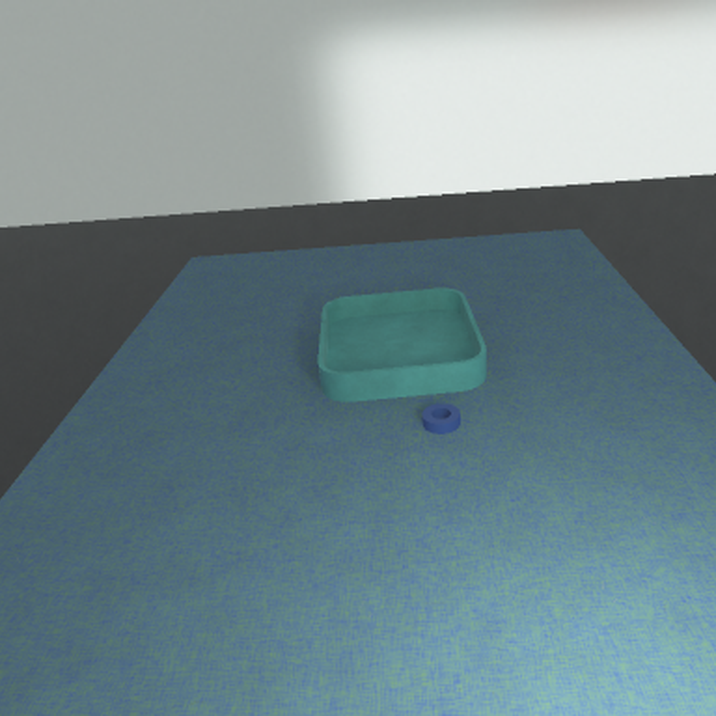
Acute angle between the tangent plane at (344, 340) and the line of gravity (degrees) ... 90
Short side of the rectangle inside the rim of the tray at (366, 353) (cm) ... 28.3
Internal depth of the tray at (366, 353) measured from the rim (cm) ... 4.6
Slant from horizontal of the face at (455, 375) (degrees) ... 90
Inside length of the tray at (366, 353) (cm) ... 33.3
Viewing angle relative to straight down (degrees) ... 62
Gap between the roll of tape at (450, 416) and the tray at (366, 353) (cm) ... 6.3
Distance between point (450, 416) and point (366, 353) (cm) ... 29.6
